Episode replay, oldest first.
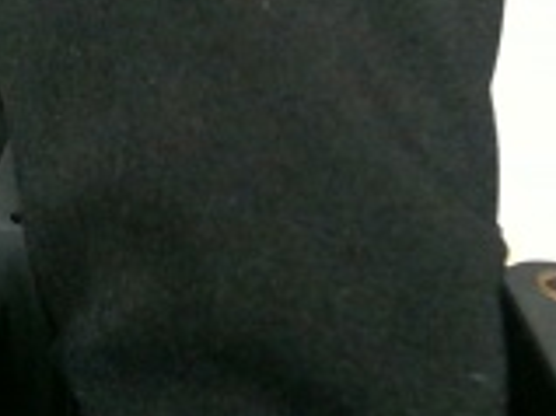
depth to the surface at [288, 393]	6.5 cm
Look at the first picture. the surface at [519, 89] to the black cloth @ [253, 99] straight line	13.1 cm
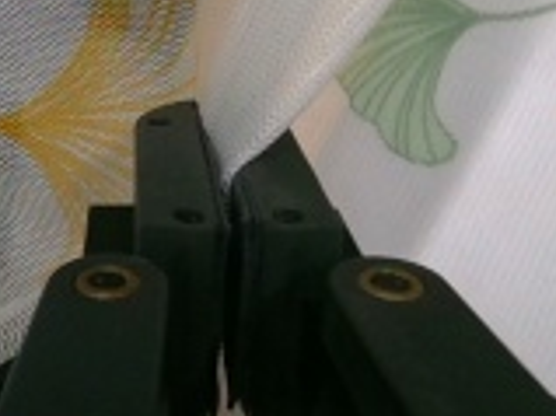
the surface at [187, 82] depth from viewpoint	12.0 cm
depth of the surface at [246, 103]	10.0 cm
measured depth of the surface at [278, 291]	8.2 cm
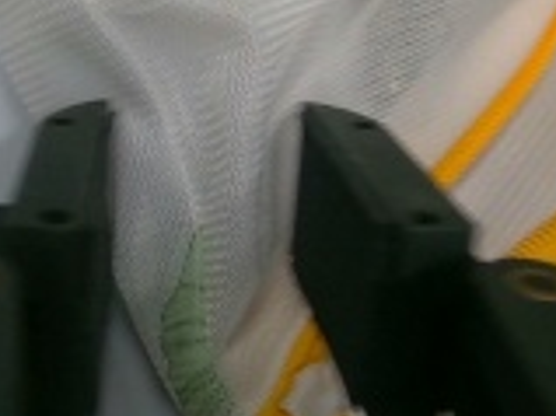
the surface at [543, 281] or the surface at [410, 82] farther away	the surface at [410, 82]
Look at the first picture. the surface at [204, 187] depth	6.6 cm
